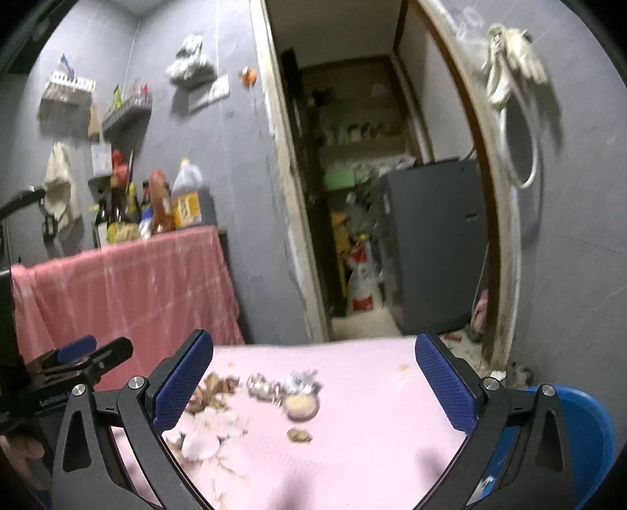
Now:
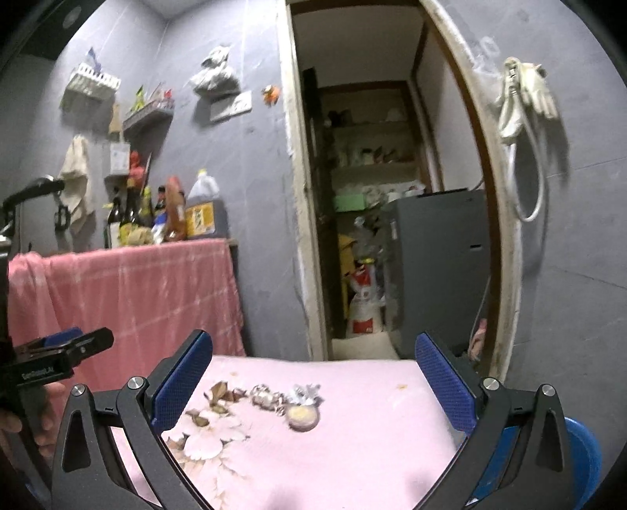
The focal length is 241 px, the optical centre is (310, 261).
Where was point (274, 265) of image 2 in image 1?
[265, 248]
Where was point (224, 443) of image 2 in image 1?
[221, 441]
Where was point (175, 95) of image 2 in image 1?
[152, 89]
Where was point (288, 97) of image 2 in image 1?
[266, 78]
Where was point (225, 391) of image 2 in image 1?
[218, 381]
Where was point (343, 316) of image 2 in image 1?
[342, 294]
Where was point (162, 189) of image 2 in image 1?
[145, 184]
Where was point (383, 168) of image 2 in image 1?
[371, 143]
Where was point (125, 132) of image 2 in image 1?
[105, 132]
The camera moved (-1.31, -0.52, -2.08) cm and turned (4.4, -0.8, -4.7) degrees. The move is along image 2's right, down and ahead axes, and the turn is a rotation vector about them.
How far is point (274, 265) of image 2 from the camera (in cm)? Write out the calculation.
Same point in image 1: (265, 248)
Lens distortion: small
Without the rotation = (265, 248) rotated by (-4.4, 0.8, 4.7) degrees = (269, 263)
Disparity in x = 269 - 274 = -5 px, too small to triangulate
Depth ~ 77.3 cm
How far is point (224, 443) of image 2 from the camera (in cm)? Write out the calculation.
Same point in image 1: (221, 441)
Lens distortion: too large to triangulate
Depth ~ 20.0 cm
